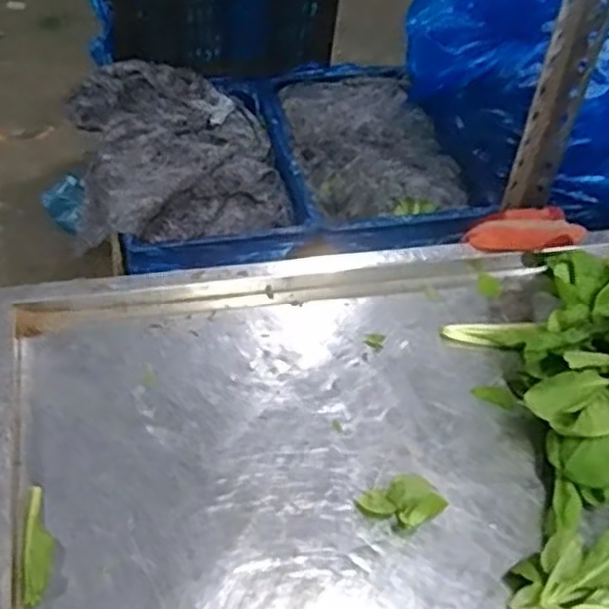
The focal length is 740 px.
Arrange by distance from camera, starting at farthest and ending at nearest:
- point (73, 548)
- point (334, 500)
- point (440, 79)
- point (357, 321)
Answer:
point (440, 79) → point (357, 321) → point (334, 500) → point (73, 548)

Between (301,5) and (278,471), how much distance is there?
121.9cm

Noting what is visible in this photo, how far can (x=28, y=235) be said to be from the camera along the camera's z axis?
5.769 ft

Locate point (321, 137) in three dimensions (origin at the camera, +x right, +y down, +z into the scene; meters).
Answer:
(0.033, -0.334, 1.487)

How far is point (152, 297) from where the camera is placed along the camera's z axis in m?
0.632

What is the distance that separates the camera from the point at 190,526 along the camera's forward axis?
0.514 metres

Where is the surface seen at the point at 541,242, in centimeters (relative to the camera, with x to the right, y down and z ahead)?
(21.8, -5.8, 71.5)

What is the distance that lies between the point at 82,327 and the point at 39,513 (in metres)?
0.167

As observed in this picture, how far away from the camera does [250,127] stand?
4.853 ft

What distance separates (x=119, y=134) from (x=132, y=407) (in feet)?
3.024

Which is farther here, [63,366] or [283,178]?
[283,178]

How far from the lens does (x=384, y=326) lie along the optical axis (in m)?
0.660

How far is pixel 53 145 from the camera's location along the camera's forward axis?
194.6 centimetres

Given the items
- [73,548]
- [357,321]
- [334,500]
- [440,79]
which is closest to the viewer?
[73,548]

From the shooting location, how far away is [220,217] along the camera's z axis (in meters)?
1.330

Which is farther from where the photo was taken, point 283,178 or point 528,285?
point 283,178

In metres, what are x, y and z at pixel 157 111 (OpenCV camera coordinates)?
(-0.296, -0.389, 1.458)

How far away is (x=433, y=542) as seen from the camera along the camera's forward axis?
53.8cm

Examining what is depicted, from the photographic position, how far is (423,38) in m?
1.397

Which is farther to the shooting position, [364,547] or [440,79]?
[440,79]

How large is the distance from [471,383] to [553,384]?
0.074 meters

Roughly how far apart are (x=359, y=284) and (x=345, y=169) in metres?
0.794

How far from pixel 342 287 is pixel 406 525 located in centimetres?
23.2
